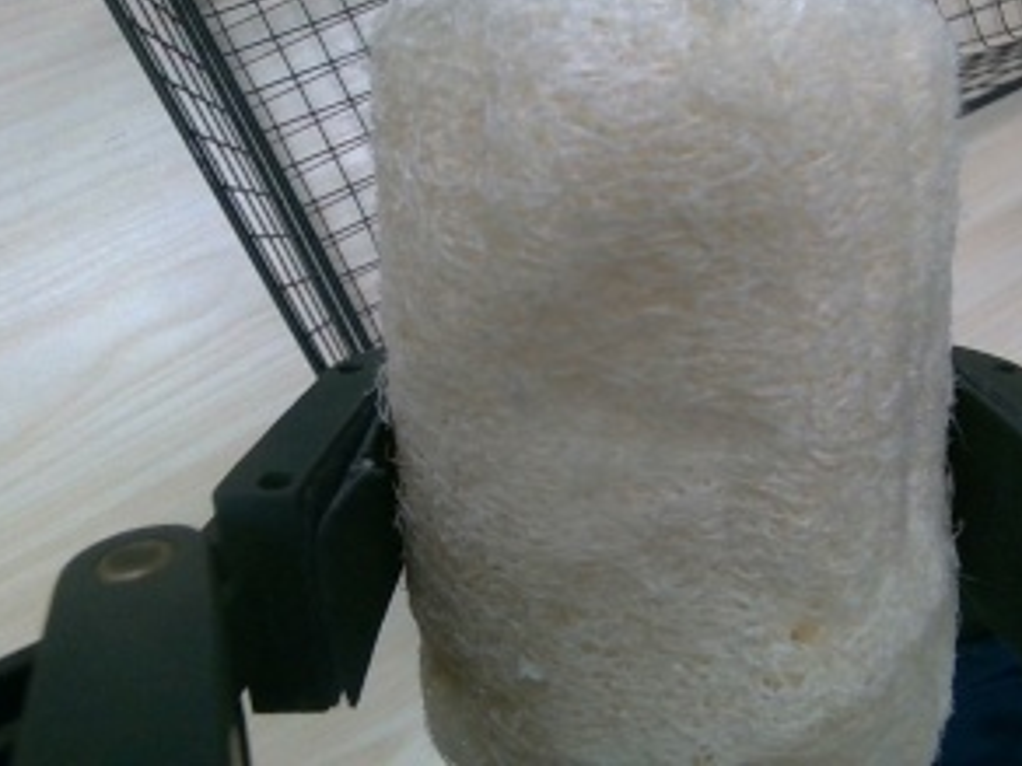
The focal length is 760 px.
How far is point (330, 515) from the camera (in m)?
0.070
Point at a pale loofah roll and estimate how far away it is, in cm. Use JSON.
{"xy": [670, 141], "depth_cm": 6.0}
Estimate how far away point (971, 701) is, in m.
0.386
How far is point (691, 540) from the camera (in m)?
0.069
